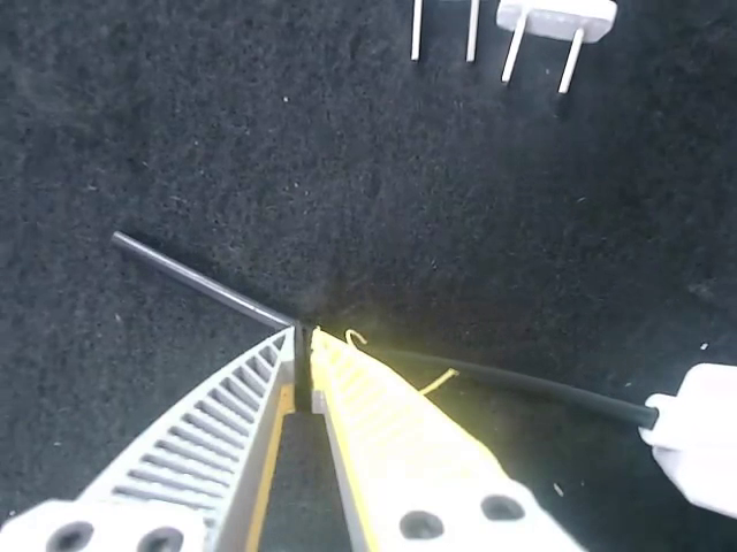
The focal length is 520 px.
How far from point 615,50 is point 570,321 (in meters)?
0.06

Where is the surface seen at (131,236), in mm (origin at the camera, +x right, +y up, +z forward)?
(-54, 8, 127)

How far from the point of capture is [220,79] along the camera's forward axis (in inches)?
4.94

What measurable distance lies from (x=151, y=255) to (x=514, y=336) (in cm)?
8.9

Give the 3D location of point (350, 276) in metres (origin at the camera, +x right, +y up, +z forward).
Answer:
(-0.001, -0.002, 0.126)

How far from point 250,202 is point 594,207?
82 mm

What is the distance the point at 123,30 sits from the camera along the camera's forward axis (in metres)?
0.13

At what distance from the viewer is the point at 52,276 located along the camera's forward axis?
0.13 meters

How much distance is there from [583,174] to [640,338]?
0.04 m

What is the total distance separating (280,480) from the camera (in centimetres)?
12.9

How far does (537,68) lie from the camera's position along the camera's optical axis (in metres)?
0.12

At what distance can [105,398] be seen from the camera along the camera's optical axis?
129mm

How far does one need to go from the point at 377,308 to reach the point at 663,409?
2.74 inches

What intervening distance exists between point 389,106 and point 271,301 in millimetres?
55

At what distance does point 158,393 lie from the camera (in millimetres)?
128

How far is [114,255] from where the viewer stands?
0.419 ft

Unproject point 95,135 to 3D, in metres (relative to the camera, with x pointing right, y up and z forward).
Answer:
(-0.063, 0.032, 0.127)

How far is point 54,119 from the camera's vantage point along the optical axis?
127 millimetres
